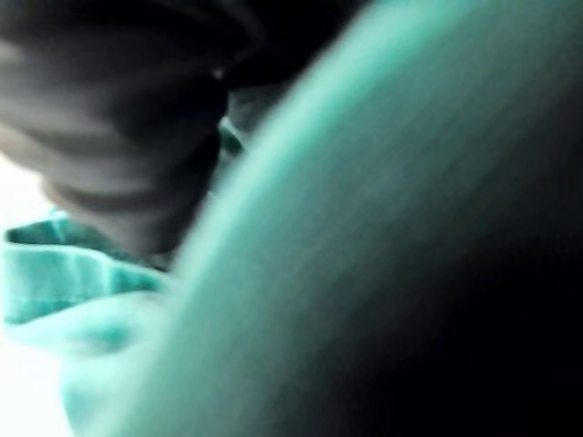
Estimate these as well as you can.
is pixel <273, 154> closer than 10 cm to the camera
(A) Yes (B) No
A
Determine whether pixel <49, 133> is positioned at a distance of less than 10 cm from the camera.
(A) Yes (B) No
A
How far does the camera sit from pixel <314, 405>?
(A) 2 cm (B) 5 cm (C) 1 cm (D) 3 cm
B
